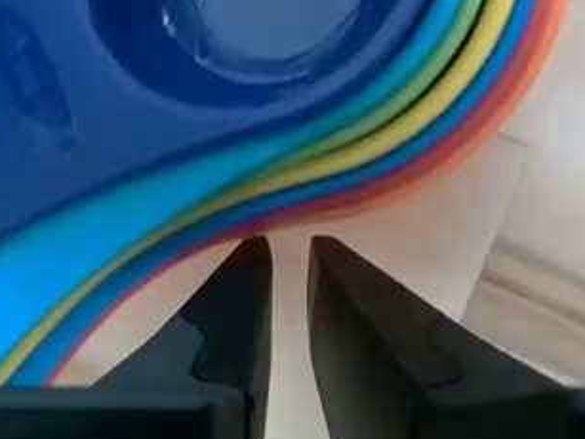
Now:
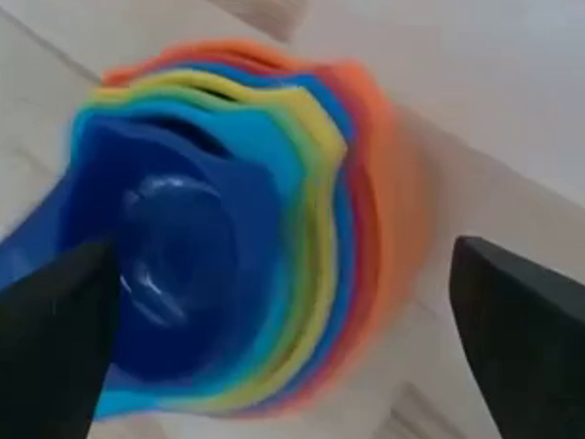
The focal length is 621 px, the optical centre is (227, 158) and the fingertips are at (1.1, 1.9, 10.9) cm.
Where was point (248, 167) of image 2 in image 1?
out of view
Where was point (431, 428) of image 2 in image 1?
[555, 286]
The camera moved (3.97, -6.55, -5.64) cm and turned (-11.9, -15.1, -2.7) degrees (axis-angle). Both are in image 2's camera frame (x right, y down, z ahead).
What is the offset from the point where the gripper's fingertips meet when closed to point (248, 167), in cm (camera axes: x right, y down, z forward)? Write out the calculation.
In image 1: out of view, so can't triangulate
Depth ~ 11.6 cm
Right of the camera = (x - centre x) * depth / focal length = (248 - 227) * 11.6 / 621 = 0.4 cm
Down from the camera = (y - centre y) * depth / focal length = (167 - 158) * 11.6 / 621 = 0.2 cm
Offset = (right, down, depth) - fingertips = (0.4, 0.2, 11.6) - (1.1, 1.9, 10.9) = (-0.7, -1.7, 0.7) cm
Is that point where the fingertips would close? maybe
